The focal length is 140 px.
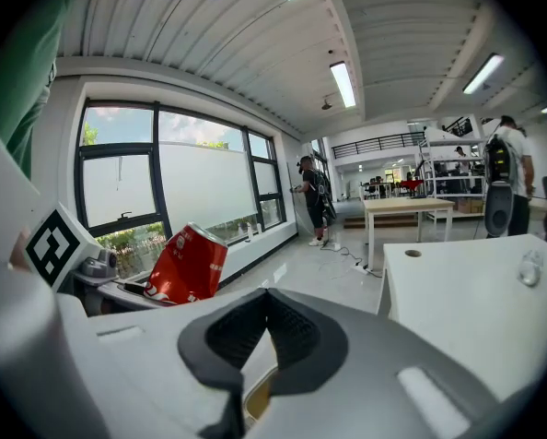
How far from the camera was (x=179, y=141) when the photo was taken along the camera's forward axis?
1524 millimetres

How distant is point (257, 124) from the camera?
2452 mm

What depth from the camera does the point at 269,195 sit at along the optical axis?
3.035 meters

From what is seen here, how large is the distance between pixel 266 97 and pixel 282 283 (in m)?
2.995

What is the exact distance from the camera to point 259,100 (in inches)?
81.37

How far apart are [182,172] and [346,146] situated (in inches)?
186.71

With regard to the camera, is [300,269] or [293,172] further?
[293,172]

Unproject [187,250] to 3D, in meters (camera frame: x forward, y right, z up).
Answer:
(0.131, -0.091, -0.033)

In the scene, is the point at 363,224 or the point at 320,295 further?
the point at 363,224

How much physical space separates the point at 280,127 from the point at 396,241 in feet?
10.951

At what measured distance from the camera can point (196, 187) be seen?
176.2cm

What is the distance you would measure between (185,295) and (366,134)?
5.495 m

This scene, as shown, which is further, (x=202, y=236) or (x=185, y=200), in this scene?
(x=185, y=200)

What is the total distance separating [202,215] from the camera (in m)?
1.823

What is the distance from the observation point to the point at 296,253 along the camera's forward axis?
2.384m

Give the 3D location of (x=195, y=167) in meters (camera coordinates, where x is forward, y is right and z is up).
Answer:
(1.747, -1.099, 0.744)

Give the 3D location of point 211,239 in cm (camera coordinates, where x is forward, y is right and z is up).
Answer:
(13.7, -6.5, -2.1)

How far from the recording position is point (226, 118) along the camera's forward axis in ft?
6.679

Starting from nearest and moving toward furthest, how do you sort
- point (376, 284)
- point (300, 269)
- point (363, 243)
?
point (376, 284)
point (300, 269)
point (363, 243)

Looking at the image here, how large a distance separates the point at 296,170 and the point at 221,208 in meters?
2.214

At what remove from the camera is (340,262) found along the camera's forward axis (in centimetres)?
177.2

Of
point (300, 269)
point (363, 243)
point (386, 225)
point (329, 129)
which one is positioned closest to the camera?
point (300, 269)

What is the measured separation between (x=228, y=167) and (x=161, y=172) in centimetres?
108.4
